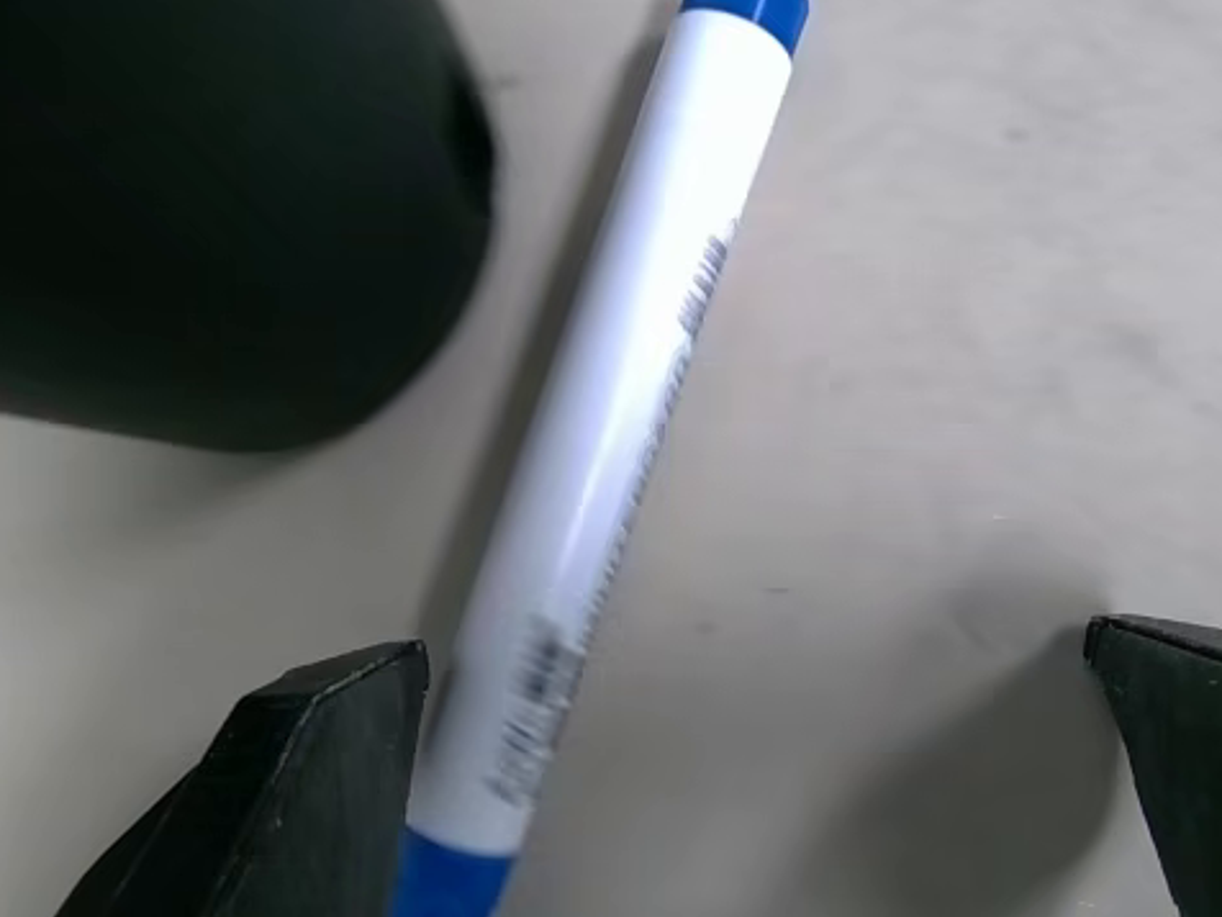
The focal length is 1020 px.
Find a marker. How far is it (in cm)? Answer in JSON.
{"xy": [607, 504], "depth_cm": 10.4}
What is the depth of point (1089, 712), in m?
0.10
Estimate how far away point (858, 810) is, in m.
0.10
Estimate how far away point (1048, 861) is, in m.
0.10
